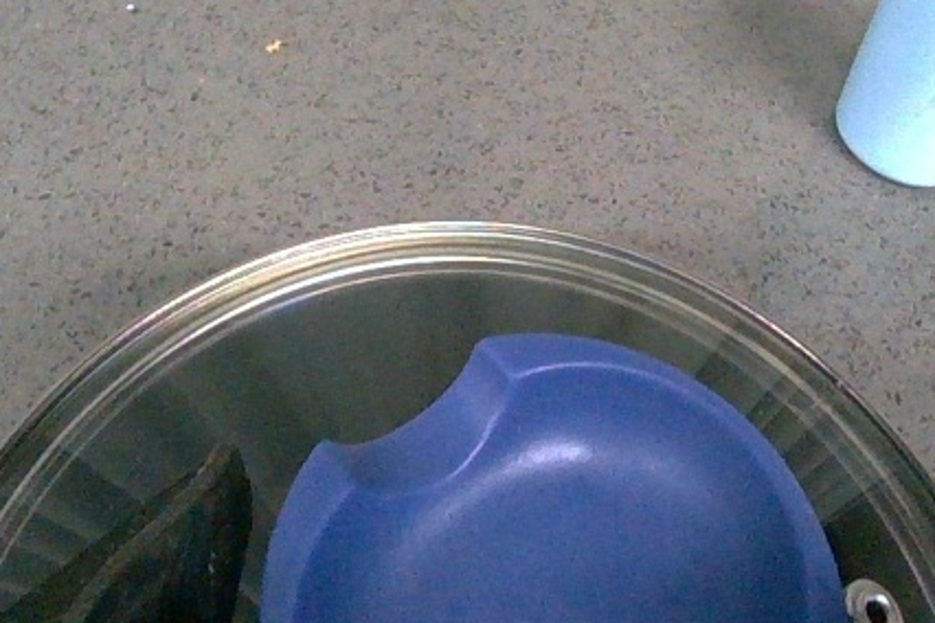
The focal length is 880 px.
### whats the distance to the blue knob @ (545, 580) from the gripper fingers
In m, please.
0.013 m

